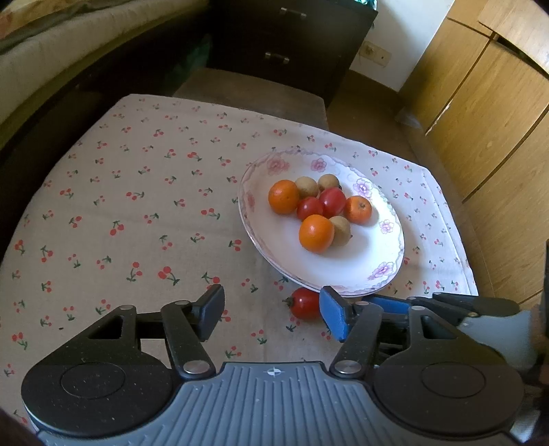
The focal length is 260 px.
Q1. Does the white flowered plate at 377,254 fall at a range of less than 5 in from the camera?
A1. no

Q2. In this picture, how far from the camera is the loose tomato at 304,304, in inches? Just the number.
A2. 7.8

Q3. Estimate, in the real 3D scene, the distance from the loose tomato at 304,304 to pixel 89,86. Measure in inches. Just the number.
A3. 15.4

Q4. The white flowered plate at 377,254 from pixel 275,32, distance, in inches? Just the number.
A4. 34.6

